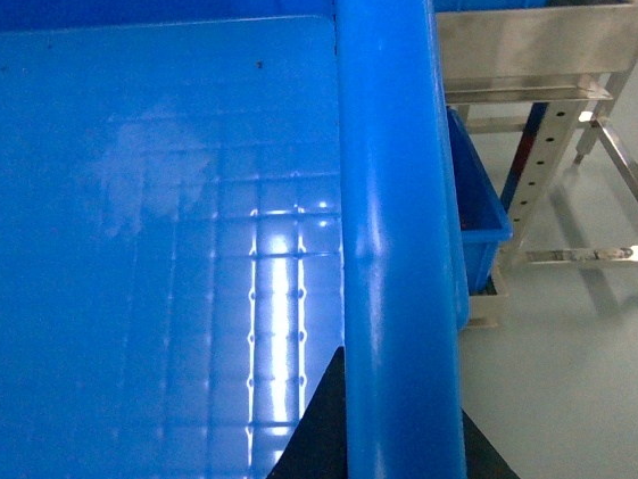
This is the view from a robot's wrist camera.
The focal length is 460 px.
the point at (381, 55) or the point at (205, 272) in front	the point at (381, 55)
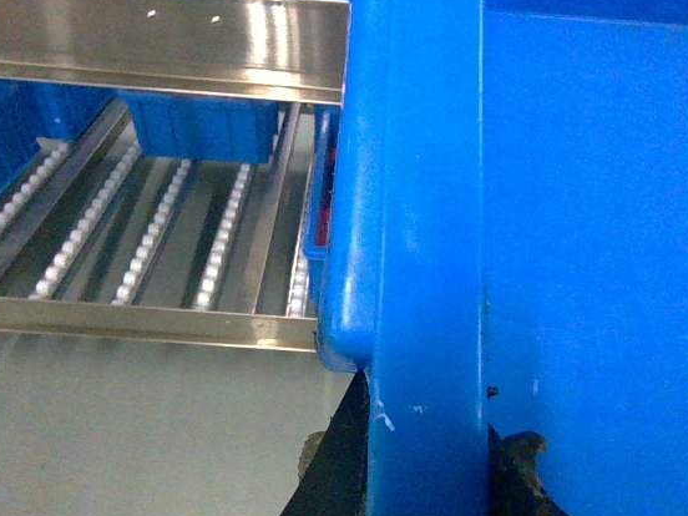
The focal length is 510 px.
the point at (620, 421) or the point at (687, 76) in front	the point at (620, 421)
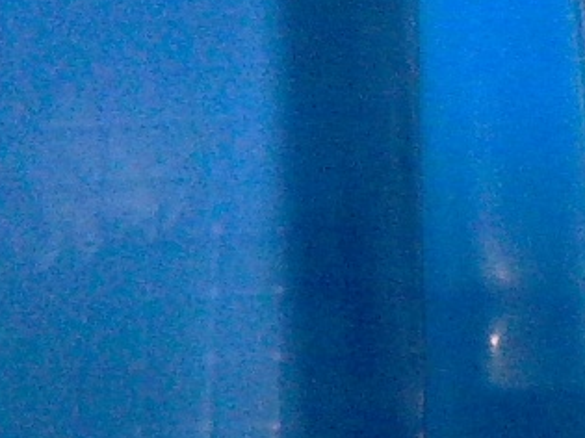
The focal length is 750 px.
the point at (493, 245) or the point at (234, 149) in front	the point at (493, 245)
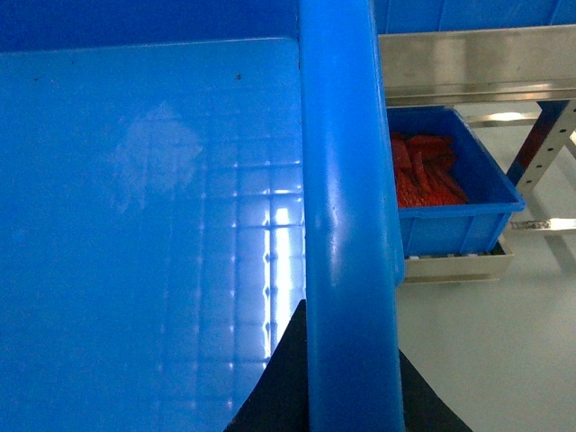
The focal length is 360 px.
the point at (359, 416) or the point at (213, 235) in front	the point at (359, 416)
